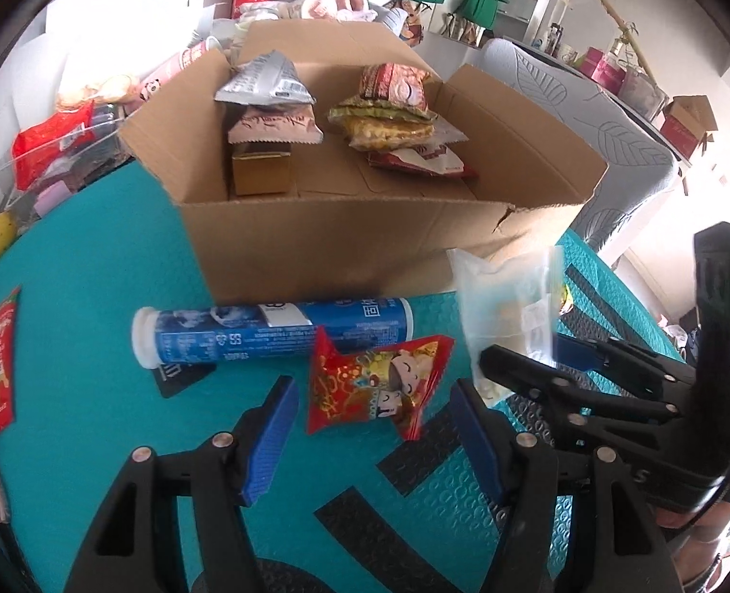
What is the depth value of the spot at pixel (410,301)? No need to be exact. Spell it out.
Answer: Seven inches
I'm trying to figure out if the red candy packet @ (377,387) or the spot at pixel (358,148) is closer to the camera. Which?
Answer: The red candy packet @ (377,387)
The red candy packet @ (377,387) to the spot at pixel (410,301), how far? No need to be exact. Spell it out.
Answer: Three inches
